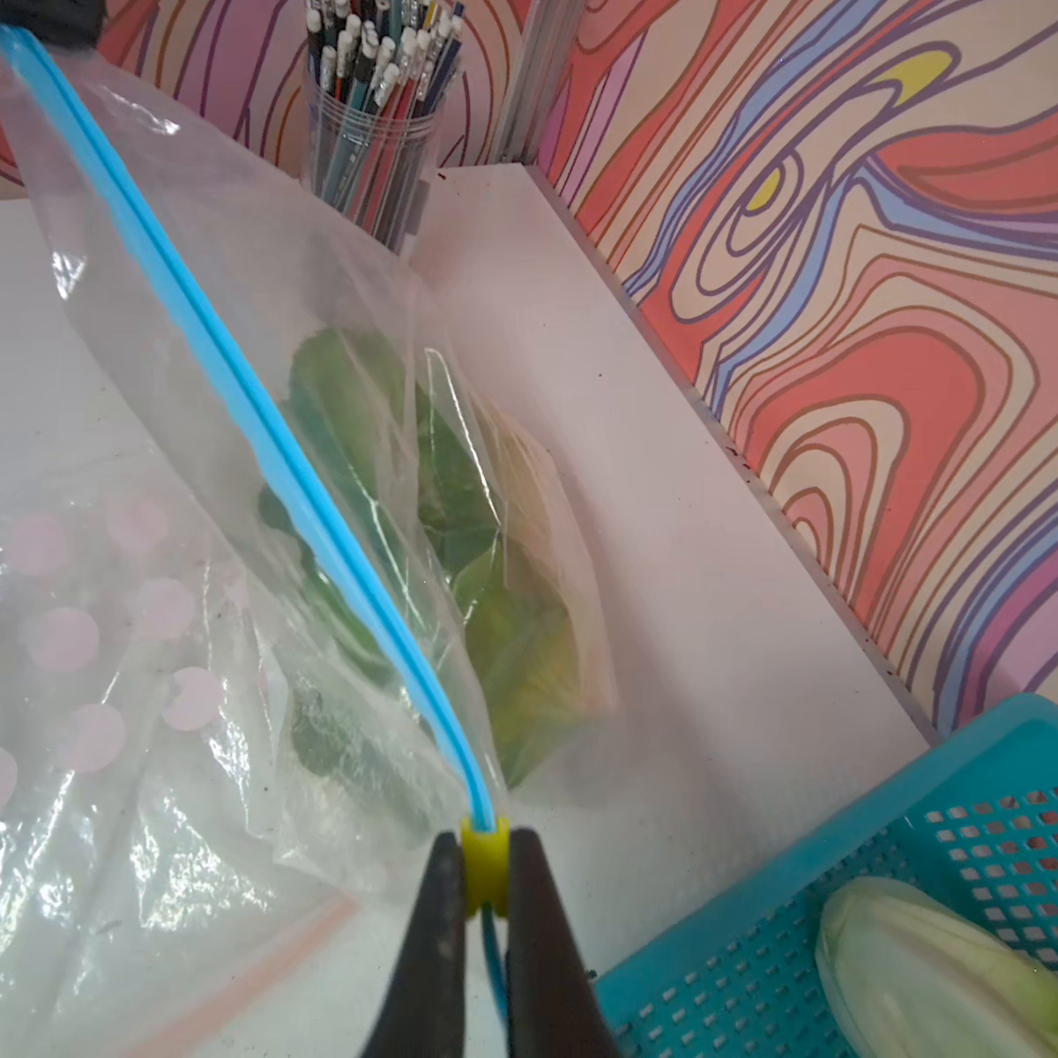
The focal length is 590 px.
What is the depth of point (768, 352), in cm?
49.2
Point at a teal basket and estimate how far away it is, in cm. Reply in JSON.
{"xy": [1009, 824], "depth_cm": 34.2}
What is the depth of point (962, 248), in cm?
37.0
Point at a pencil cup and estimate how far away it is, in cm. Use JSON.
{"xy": [368, 167], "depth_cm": 35.8}
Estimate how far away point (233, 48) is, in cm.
46.8
